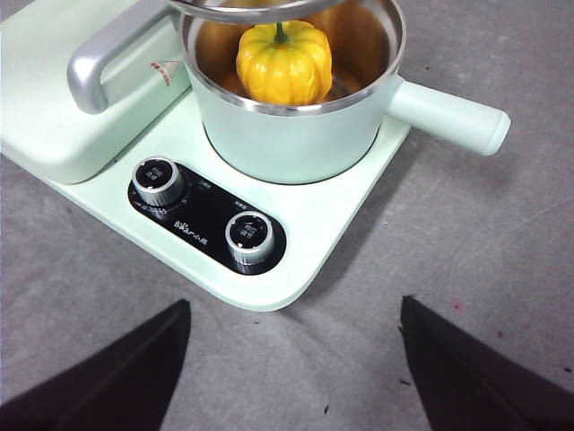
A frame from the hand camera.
For this image, determine the depth of the spot at <160, 102>. -> 34.1 centimeters
Estimate the distance from the camera to the spot at <221, 244>. -> 29.2 centimeters
How far apart are the spot at <291, 256> and the spot at <160, 102> in real space, point to point? -> 17.4 centimeters
depth of the spot at <291, 256> -> 29.1 centimeters
What depth does the camera see the spot at <242, 77> at? -> 33.3 centimeters
Less than 20 centimeters from the camera: is that where the spot at <501, 21> is? -> no
Tell me the distance from the viewpoint to the spot at <110, 93>. -> 31.3 centimeters
